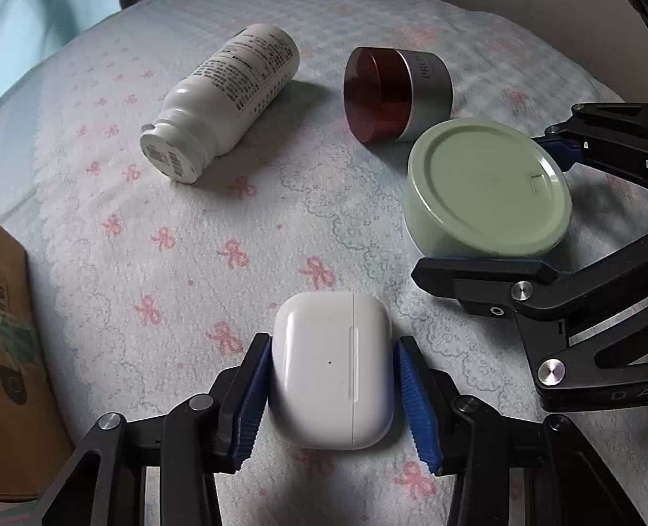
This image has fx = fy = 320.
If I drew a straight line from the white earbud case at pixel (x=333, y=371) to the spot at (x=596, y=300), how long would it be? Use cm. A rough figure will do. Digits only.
8
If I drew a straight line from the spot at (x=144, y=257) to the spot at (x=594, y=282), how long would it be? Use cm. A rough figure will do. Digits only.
18
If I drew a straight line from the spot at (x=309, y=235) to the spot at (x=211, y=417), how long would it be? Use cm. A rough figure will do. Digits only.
9
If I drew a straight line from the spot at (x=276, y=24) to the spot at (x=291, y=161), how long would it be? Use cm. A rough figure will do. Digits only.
20
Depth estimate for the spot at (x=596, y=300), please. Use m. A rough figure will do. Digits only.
0.06
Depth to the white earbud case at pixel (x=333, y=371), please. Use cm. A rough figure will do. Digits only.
10
